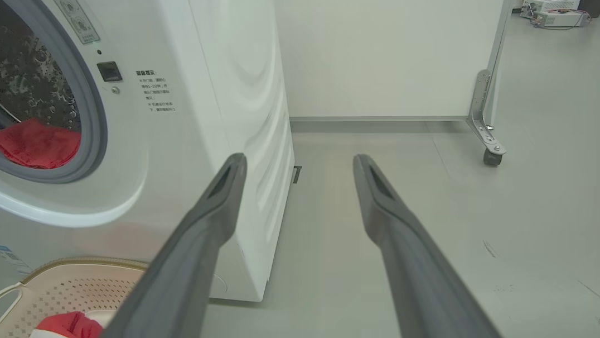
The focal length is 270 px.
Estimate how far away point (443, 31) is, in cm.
73.6
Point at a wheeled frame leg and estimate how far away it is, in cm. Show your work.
Pixel: (493, 154)
Edge pixels: (476, 82), (492, 165)
Apparent size = √((492 − 476)² + (165 − 82)²) = 85 px
Physical size ≈ 25.2 cm
Depth = focal length × physical size ÷ apparent size = 270 × 25.2 ÷ 85 = 80.0 cm
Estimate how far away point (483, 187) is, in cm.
70.0
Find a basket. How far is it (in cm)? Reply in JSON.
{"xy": [85, 284], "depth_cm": 49.2}
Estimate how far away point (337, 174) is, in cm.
82.1
